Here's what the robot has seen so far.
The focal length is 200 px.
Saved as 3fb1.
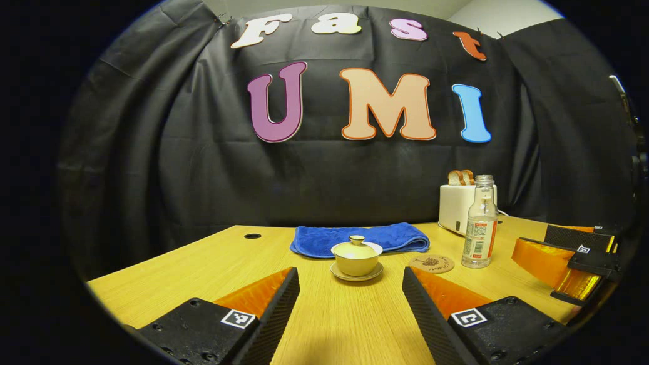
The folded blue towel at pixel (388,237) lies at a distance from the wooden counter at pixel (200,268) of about 0.42 m.
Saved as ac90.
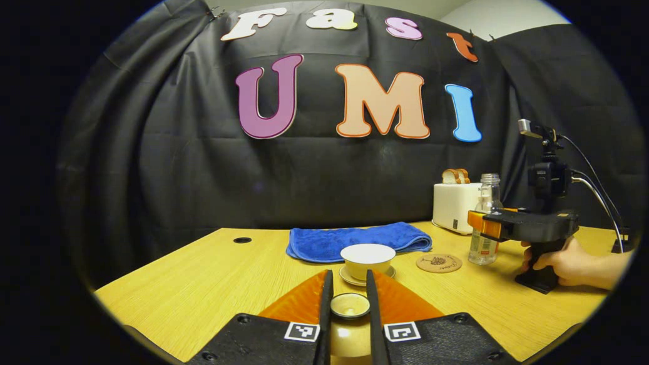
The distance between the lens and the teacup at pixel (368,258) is 0.27 m.
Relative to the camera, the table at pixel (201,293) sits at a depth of 0.22 m.
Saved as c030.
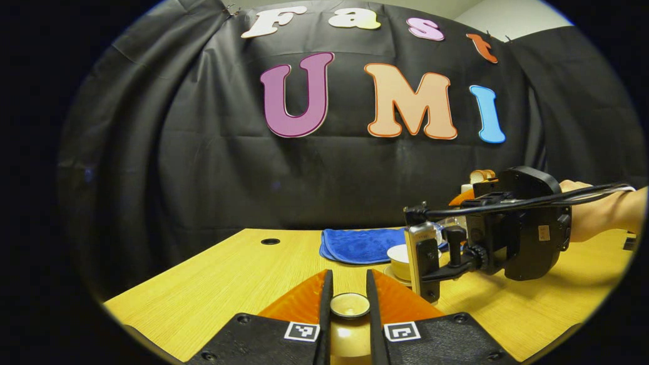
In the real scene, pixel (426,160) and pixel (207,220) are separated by 0.80 m, point to point.
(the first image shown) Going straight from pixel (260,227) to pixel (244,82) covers 0.65 m.
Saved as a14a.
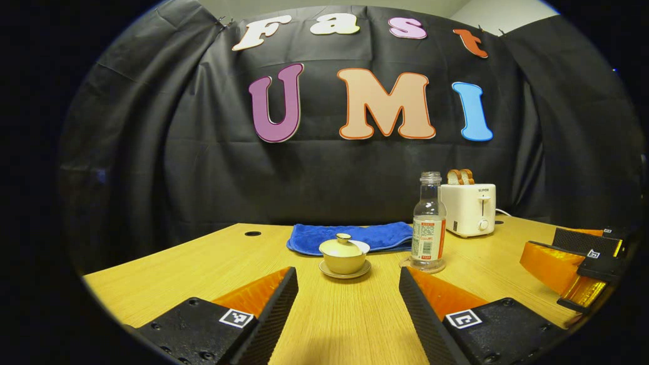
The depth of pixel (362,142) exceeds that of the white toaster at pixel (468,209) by 0.24 m.
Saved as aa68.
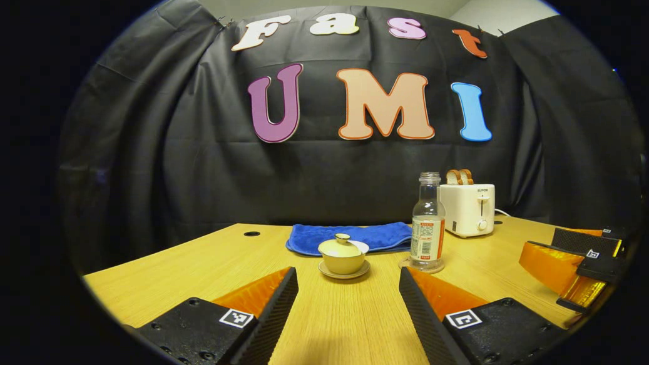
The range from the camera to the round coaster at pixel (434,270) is 0.28 m.
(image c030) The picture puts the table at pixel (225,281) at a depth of 0.27 m.
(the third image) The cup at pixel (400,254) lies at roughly 0.28 m from the camera.
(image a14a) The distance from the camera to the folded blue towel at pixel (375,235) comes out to 0.47 m.
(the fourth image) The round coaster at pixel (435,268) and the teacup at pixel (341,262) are 0.17 m apart.
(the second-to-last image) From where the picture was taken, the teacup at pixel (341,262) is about 0.29 m away.
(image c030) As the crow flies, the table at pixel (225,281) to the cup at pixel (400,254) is 0.29 m.
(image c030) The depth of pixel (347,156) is 0.62 m.
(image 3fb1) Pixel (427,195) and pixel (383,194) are 0.16 m apart.
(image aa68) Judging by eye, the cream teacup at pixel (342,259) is 0.29 m from the camera.
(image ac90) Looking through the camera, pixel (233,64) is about 0.61 m away.
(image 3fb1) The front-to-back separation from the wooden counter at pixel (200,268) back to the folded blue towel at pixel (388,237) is 0.14 m.
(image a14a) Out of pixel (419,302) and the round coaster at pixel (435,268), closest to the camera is pixel (419,302).
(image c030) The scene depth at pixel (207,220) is 0.62 m.
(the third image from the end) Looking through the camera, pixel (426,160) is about 0.60 m away.
